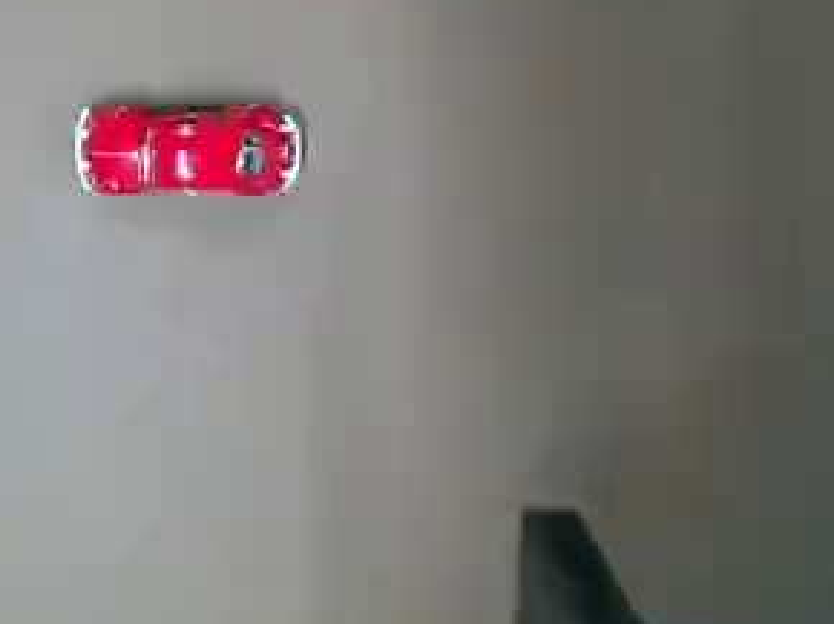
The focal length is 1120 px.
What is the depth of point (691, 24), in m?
0.58
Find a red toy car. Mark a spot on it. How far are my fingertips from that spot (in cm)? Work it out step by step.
Where the fingertips would meet: pixel (198, 527), depth ≈ 15.6 cm
Red toy car: pixel (243, 150), depth ≈ 56.9 cm
Forward = object depth − fingertip depth = 56.9 − 15.6 = 41.3 cm
Right of the fingertips ≈ 0.1 cm
Down from the fingertips ≈ -5.8 cm
Distance = √(forward² + right² + down²) = √(41.3² + 0.1² + (-5.8)²) = 41.7 cm
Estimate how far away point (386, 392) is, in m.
0.62
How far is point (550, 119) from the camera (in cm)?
59.2
